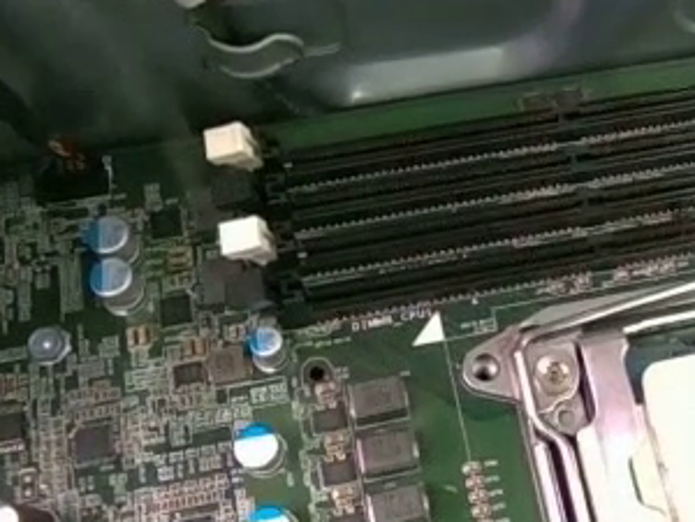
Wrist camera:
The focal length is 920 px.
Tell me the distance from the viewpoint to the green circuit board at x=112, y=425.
Close to 18 centimeters.
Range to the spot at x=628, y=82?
I'd say 20 centimeters.
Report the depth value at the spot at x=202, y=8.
That's 17 centimeters.
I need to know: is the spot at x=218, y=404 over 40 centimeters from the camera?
No.
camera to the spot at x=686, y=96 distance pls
The depth is 19 centimeters.
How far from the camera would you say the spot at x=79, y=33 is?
That's 17 centimeters.
